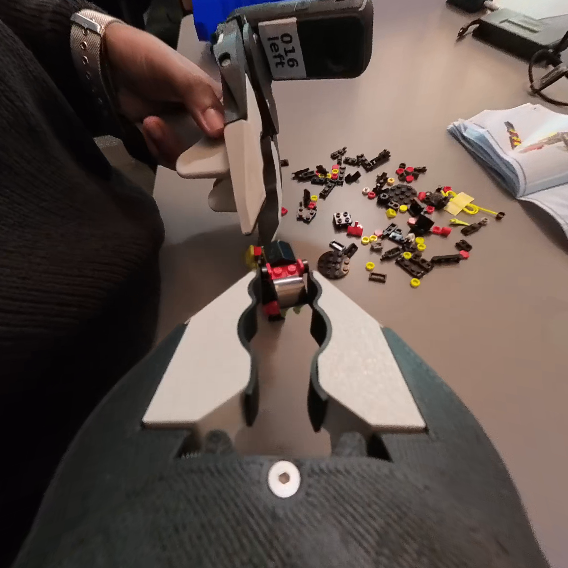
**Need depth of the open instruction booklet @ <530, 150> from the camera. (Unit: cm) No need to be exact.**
29cm

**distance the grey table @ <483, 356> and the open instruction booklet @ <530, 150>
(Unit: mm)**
237mm

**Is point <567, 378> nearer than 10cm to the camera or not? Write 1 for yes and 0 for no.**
0

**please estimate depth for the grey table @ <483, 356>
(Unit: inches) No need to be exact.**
8in

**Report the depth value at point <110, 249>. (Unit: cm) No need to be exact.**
21cm

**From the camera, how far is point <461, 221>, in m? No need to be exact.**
0.28m

